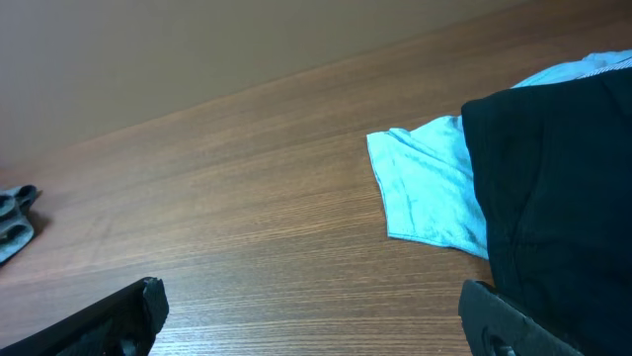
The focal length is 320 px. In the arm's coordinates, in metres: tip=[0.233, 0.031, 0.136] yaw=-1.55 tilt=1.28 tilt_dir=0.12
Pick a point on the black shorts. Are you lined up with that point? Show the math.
Black shorts: pixel (563, 188)
Going straight down, the gripper lands: below the picture
Gap right in the picture ≈ 0.147 m
Gap up in the picture ≈ 0.115 m
Picture right, in the arm's axes = (cos(yaw), sin(yaw)) = (cos(-1.55), sin(-1.55)) = (0.021, -1.000)
Picture up, in the arm's axes = (-sin(yaw), cos(yaw)) = (1.000, 0.021)
Move = gap right × picture right + gap up × picture up = 0.147 × (0.021, -1.000) + 0.115 × (1.000, 0.021) = (0.118, -0.145) m
Target = tip + move = (0.233, 0.031) + (0.118, -0.145) = (0.351, -0.114) m
Length of the move = √(0.118² + (-0.145)²) = 0.187 m
Lined up (within 0.02 m)? 0.187 ≥ 0.02, so no
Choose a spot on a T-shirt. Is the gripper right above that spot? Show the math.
T-shirt: pixel (425, 188)
Going straight down, the gripper lands: below the picture
Gap right in the picture ≈ 0.063 m
Gap up in the picture ≈ 0.168 m
Picture right, in the arm's axes = (cos(yaw), sin(yaw)) = (cos(-1.55), sin(-1.55)) = (0.021, -1.000)
Picture up, in the arm's axes = (-sin(yaw), cos(yaw)) = (1.000, 0.021)
Move = gap right × picture right + gap up × picture up = 0.063 × (0.021, -1.000) + 0.168 × (1.000, 0.021) = (0.169, -0.059) m
Target = tip + move = (0.233, 0.031) + (0.169, -0.059) = (0.402, -0.028) m
Length of the move = √(0.169² + (-0.059)²) = 0.179 m
Lined up (within 0.02 m)? 0.179 ≥ 0.02, so no
